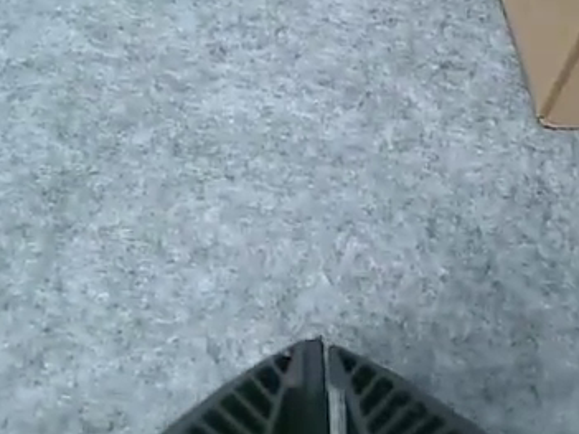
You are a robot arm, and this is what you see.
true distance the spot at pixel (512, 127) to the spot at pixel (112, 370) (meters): 0.12
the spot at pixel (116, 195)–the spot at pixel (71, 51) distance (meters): 0.04
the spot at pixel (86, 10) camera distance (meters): 0.21
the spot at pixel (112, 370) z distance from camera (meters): 0.16
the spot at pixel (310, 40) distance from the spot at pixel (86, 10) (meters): 0.06
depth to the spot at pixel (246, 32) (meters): 0.21
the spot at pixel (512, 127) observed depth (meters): 0.20
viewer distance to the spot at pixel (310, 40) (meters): 0.21
